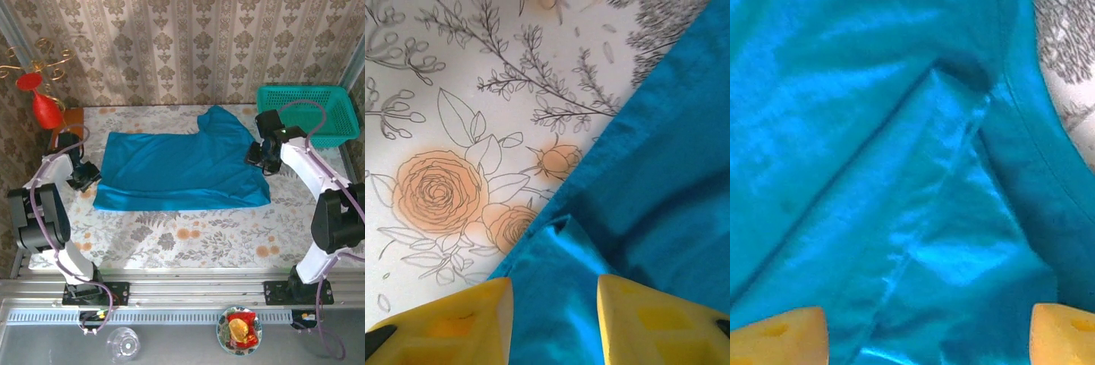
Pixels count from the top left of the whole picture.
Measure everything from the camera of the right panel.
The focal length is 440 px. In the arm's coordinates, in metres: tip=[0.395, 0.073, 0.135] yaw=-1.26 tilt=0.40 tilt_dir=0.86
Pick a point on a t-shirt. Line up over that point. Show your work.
T-shirt: at (897, 149)
Where the gripper would land: (978, 212)
Error right in the picture ≈ -0.038 m
Error up in the picture ≈ 0.029 m
Picture right, in the arm's axes = (cos(yaw), sin(yaw)) = (cos(-1.26), sin(-1.26)) = (0.306, -0.952)
Picture up, in the arm's axes = (-sin(yaw), cos(yaw)) = (0.952, 0.306)
Move = error right × picture right + error up × picture up = -0.038 × (0.306, -0.952) + 0.029 × (0.952, 0.306) = (0.016, 0.045) m
Target = tip + move = (0.395, 0.073) + (0.016, 0.045) = (0.411, 0.118) m
Distance to move = √(0.016² + 0.045²) = 0.048 m
Already lined up (within 0.02 m)? 0.048 ≥ 0.02, so no
